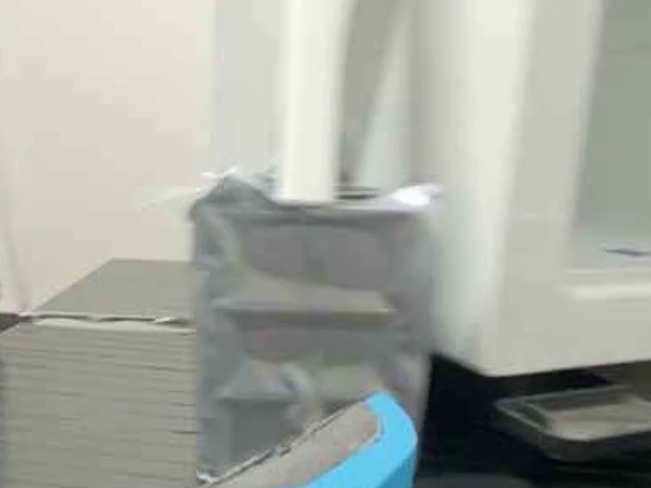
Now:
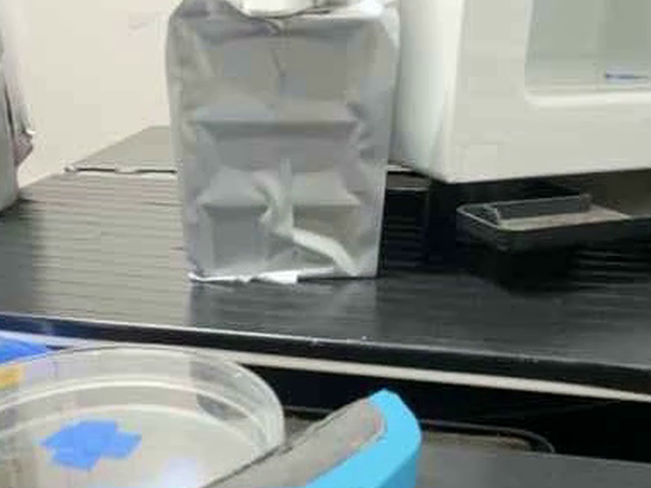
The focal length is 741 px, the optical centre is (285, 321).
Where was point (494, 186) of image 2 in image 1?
[533, 379]
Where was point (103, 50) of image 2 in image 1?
[55, 173]
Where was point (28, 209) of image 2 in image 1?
out of view
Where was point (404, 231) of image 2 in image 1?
hidden
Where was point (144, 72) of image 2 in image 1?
[97, 196]
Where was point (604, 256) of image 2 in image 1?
[643, 450]
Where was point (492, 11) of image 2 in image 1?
[534, 204]
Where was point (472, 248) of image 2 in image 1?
[500, 435]
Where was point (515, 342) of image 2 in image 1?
out of view
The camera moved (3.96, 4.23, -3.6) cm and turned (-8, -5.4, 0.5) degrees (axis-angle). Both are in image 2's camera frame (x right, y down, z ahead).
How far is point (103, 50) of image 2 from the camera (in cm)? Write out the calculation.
In image 1: (55, 173)
Lens distortion: small
Without the rotation = (55, 173) rotated by (8, 5.4, -0.5) degrees = (121, 68)
Shift in x = 121 - 103 = 18 px
Pixels from centre = 121 - 285 = -164 px
Depth = (focal length * move right - pixels from centre * move ahead) / shift = (741 * 3.96 - (-164) * (-3.6)) / 18 = (2934.36 - 590.4) / 18 = 2343.96 / 18 = 130.2 cm
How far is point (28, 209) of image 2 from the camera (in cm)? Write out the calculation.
In image 1: out of view, so can't triangulate
Depth by eye ≈ 47.6 cm
